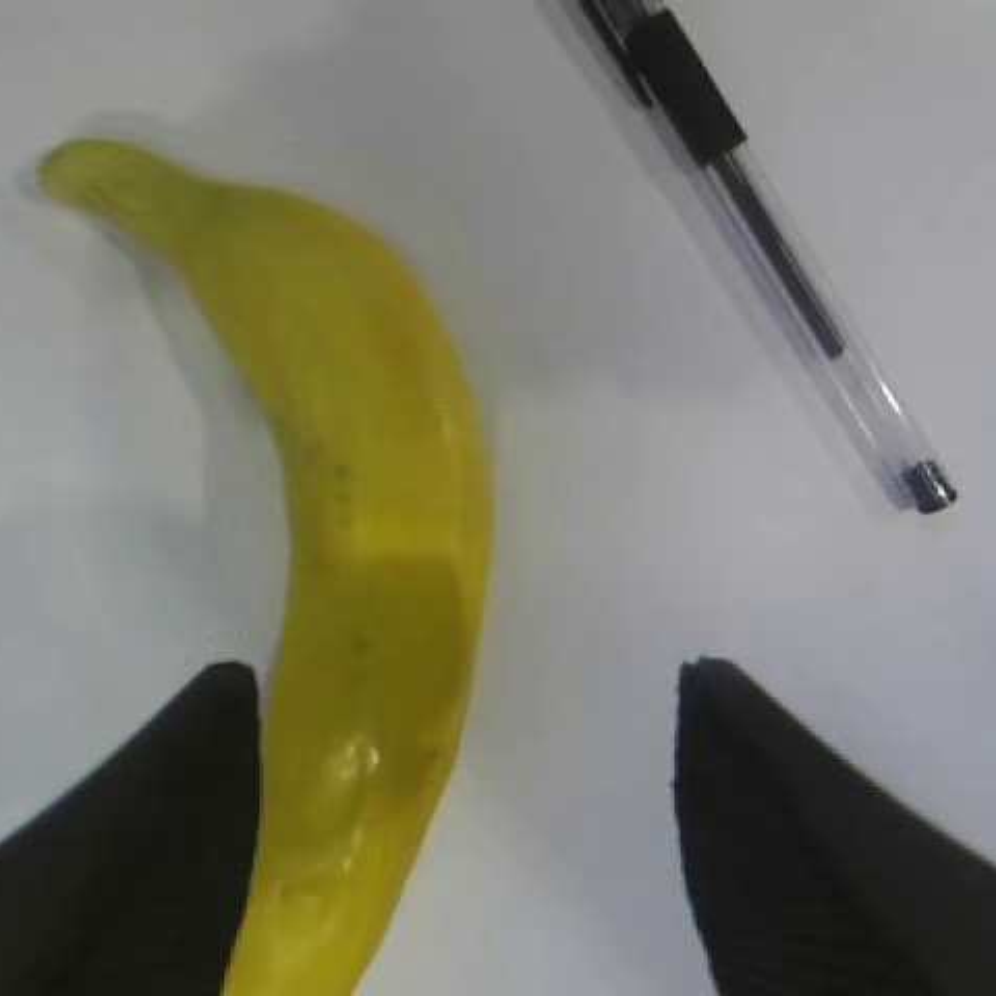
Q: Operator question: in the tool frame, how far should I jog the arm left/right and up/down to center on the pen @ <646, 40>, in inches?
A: 1.3 in right, then 3.1 in up
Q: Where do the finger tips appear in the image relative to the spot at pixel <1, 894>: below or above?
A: above
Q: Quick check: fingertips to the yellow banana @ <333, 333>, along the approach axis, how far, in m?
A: around 0.060 m
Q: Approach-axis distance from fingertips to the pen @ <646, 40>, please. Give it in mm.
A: around 111 mm
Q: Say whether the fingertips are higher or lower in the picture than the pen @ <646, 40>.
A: lower
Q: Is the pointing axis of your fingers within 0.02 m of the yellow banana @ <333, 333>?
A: no
